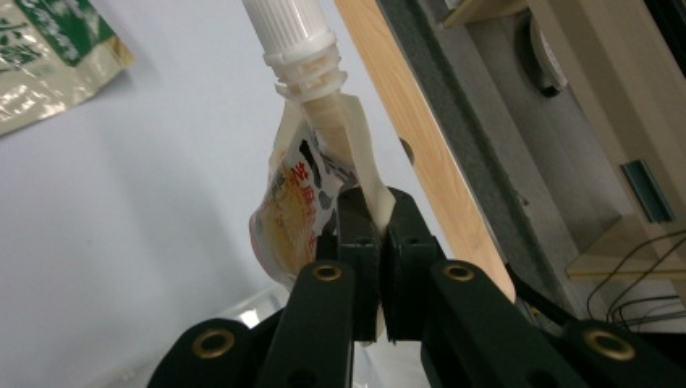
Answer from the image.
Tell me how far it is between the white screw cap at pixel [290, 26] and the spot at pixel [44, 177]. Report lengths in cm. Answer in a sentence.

The white screw cap at pixel [290, 26] and the spot at pixel [44, 177] sit about 28.9 centimeters from each other.

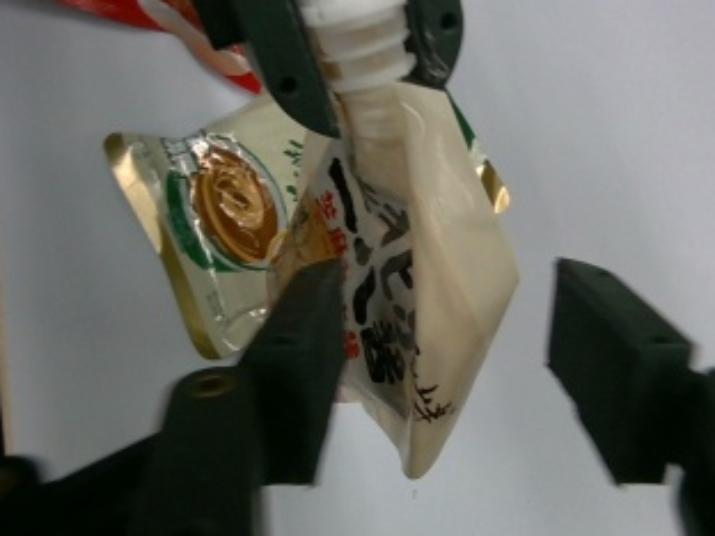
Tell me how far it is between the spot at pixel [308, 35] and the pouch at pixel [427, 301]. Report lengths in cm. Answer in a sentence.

The spot at pixel [308, 35] and the pouch at pixel [427, 301] sit about 4.5 centimeters from each other.

